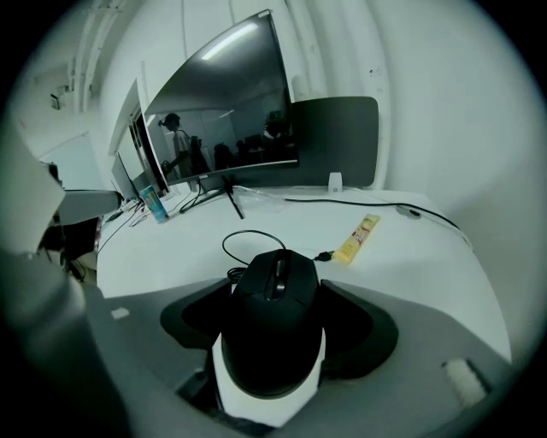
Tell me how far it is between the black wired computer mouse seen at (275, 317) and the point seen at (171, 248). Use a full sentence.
In the real scene, the black wired computer mouse seen at (275, 317) and the point seen at (171, 248) are separated by 332 mm, point to point.
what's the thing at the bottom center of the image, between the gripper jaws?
It's a black computer mouse.
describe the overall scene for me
A fisheye view of a white desk against a white wall, with a gripper holding a black mouse in the foreground. Behind it are a dark monitor showing reflections of the room, a dark panel, some cables and a yellow packet. More of the room is visible off to the left.
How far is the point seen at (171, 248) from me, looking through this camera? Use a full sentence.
The estimated depth of the point seen at (171, 248) from the camera is 273 mm.
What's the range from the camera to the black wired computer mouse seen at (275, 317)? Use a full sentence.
The depth of the black wired computer mouse seen at (275, 317) is 75 mm.
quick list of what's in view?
A black computer mouse, a gripper, a white desk, a monitor, a dark grey panel, a yellow packet, a blue item and several cables.
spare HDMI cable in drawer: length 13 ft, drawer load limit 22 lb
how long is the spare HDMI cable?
The spare HDMI cable is 13 ft long.
